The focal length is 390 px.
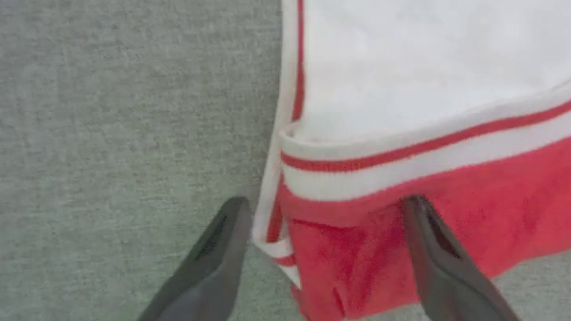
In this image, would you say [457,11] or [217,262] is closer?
[217,262]

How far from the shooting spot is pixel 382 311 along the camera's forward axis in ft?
0.365

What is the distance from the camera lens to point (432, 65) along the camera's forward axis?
0.105m

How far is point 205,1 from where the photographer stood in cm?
10.6

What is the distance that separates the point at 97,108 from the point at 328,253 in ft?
0.246

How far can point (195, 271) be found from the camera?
80mm

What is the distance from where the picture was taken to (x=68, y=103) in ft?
0.357

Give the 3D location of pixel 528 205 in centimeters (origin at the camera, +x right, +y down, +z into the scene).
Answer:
(7.0, 1.3, 10.5)

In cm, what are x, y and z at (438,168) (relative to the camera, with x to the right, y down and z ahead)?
(4.1, 0.2, 10.0)

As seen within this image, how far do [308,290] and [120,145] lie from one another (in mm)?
66

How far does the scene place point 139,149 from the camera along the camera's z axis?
0.109 m

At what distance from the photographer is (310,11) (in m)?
0.104

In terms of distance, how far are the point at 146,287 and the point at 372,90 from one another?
8.6cm

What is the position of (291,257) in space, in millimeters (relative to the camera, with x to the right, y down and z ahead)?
(2, 27, 108)

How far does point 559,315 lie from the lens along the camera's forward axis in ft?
0.373

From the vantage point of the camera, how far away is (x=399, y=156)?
0.330 ft

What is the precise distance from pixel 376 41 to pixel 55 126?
0.091m

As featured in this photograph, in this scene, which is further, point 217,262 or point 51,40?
point 51,40

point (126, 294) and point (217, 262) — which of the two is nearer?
point (217, 262)
